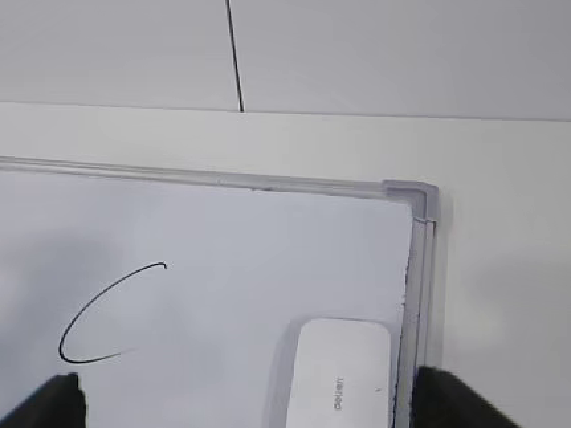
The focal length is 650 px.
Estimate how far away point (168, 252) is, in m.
0.552
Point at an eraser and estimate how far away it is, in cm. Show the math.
Location: (339, 414)
Opposite edges: (286, 413), (388, 420)
Span in the image = sqrt((388 - 286)^2 + (420 - 413)^2) = 102 px
Physical span ≈ 6.5 cm
Depth = focal length * physical span / span in the image = 650 * 6.5 / 102 = 41.4 cm
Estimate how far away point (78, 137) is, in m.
0.687
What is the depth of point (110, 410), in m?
0.456
